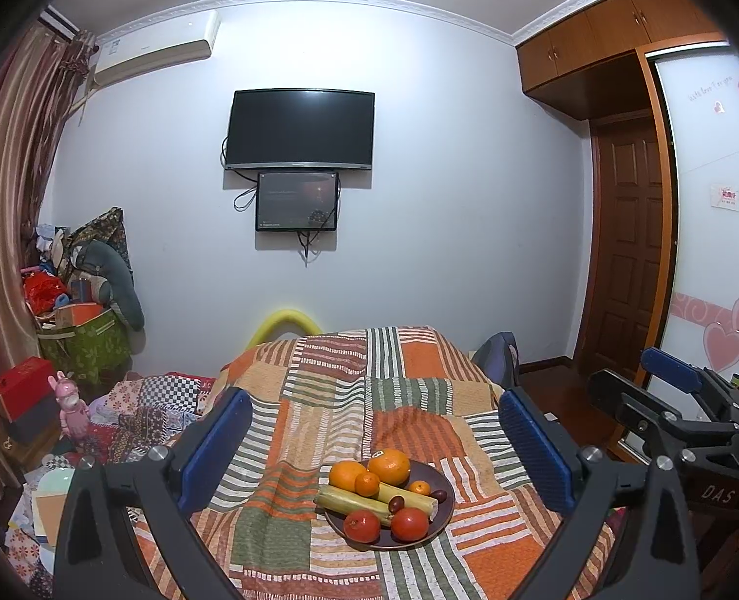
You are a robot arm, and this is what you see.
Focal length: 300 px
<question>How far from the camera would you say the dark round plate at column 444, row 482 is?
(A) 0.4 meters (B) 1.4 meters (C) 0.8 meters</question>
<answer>A</answer>
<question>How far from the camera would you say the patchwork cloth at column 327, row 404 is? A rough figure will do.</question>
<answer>0.6 meters</answer>
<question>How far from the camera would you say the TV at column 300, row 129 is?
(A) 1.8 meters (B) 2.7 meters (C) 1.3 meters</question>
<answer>C</answer>
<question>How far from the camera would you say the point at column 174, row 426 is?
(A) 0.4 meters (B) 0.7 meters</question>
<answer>B</answer>
